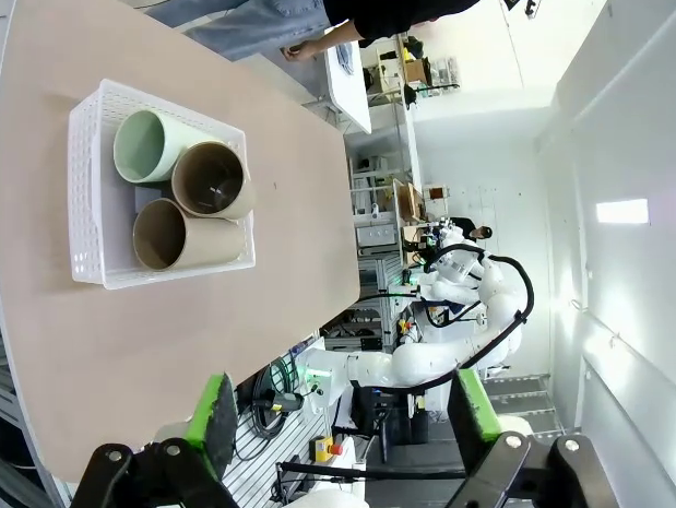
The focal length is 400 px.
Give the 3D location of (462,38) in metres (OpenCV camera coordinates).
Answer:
(1.348, -2.328, 3.701)

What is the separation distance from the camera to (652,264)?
7.666 ft

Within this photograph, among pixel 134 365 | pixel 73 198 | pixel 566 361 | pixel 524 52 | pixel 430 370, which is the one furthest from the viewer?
pixel 566 361

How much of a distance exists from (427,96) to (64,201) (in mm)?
4421

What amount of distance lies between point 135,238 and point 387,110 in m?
4.078

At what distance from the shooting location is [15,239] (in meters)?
0.291

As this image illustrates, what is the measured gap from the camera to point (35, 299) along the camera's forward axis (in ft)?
1.013

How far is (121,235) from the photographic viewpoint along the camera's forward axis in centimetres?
43.0

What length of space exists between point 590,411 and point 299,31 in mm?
4225

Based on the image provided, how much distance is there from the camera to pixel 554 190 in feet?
13.943

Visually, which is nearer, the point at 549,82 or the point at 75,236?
the point at 75,236

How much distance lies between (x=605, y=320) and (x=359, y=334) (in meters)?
2.405

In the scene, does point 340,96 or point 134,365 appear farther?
point 340,96

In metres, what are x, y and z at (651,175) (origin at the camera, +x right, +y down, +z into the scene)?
(2.360, -0.601, 2.270)

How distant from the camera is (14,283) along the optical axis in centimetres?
28.7

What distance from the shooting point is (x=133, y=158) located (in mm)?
436

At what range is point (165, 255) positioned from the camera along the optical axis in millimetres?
481
